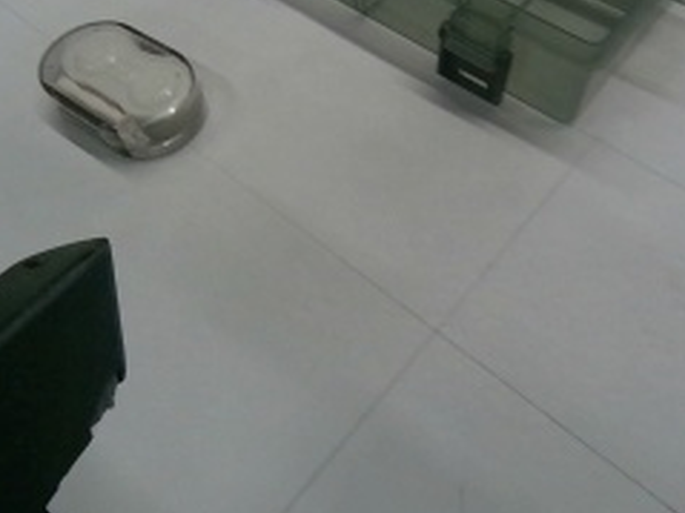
[request] How wide does the hand have to open to take the case located at (118, 90)? Roughly is fine. Don't use digits.
[reply] Four centimetres.
